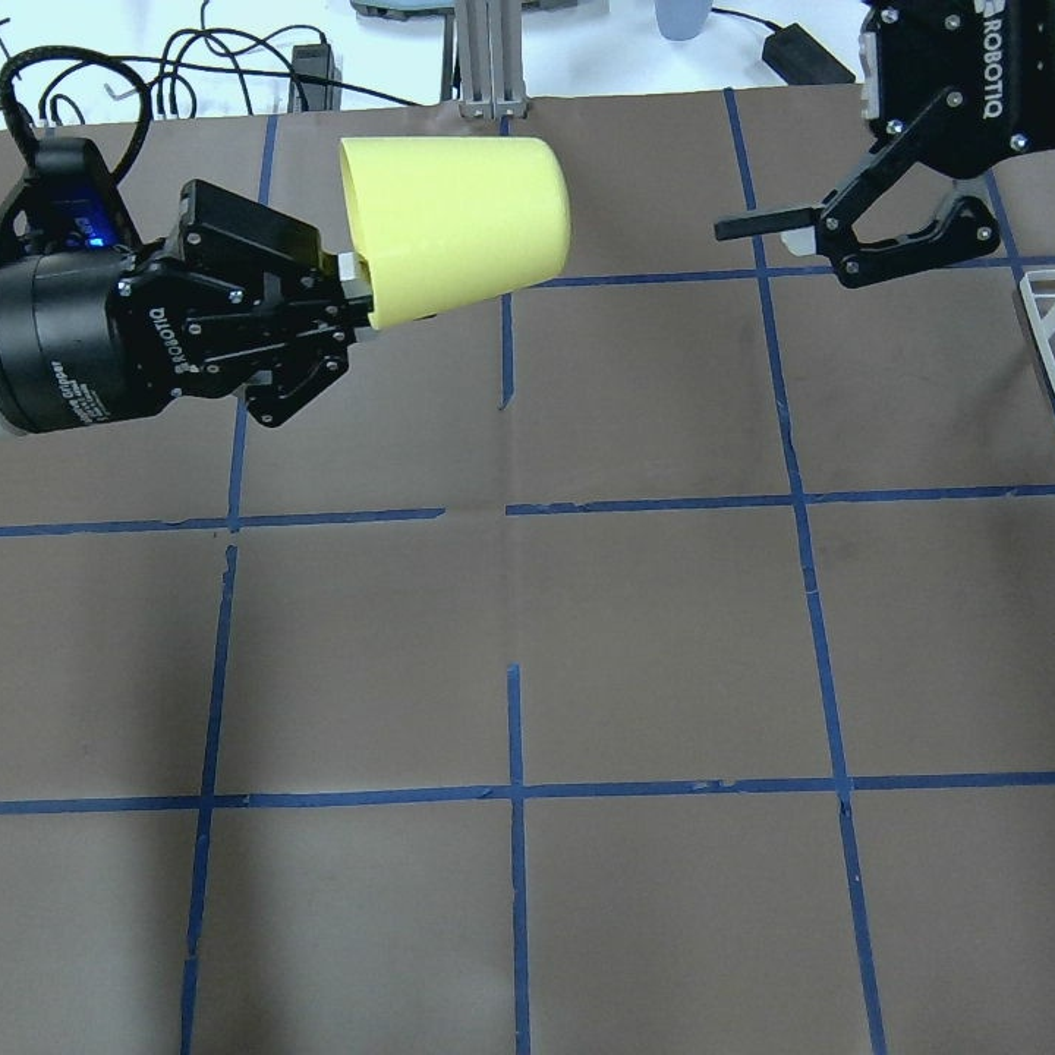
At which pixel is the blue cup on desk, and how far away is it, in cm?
(680, 19), 118.0 cm
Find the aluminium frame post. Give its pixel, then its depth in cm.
(491, 69), 100.5 cm
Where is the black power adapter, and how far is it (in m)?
(791, 50), 1.161 m
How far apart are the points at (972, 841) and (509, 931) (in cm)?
34.5
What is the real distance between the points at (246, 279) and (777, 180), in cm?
74.0
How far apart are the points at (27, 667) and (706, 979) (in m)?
0.588
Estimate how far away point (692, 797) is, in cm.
77.3
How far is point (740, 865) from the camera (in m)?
0.755
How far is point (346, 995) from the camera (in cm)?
73.5
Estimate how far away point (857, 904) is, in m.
0.740
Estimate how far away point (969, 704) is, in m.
0.796
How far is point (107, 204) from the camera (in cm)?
48.0
